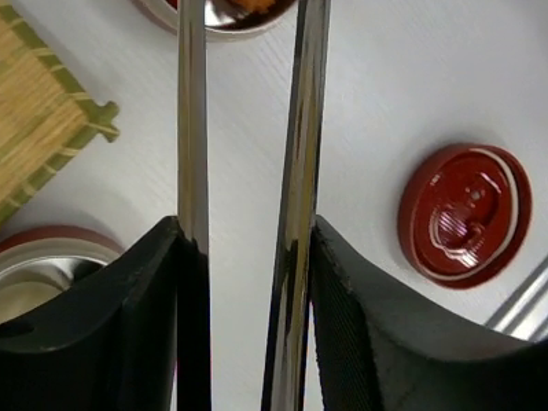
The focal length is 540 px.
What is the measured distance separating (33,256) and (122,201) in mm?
75

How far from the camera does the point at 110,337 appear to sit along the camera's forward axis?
0.073 metres

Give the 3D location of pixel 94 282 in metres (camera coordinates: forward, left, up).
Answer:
(0.098, 0.033, -0.014)

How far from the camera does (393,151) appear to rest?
40.8 cm

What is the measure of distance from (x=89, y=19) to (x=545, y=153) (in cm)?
38.4

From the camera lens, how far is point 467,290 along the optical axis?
47.0 centimetres

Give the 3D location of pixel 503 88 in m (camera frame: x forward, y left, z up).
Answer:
(0.434, -0.183, 0.094)

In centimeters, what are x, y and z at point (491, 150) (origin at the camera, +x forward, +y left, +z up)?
(42.3, -16.7, 4.3)

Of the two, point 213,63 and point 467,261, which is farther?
point 467,261

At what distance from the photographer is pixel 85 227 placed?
332mm

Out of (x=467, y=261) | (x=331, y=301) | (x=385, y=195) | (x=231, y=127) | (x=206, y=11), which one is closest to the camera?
(x=331, y=301)

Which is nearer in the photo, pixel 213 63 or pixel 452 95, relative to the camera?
pixel 213 63

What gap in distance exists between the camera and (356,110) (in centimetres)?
38.7

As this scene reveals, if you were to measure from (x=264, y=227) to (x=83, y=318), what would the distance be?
0.301 metres

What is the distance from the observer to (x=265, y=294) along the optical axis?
39.5 centimetres

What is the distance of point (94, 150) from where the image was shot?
1.059 feet

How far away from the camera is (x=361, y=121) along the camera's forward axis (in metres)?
0.391

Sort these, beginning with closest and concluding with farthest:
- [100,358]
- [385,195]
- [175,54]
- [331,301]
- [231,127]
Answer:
[100,358], [331,301], [175,54], [231,127], [385,195]

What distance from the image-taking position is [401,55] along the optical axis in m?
0.391

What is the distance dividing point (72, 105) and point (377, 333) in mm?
266

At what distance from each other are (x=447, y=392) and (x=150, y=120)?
30.5cm

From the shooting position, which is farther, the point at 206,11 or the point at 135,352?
the point at 206,11

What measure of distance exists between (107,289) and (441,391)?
0.203 feet
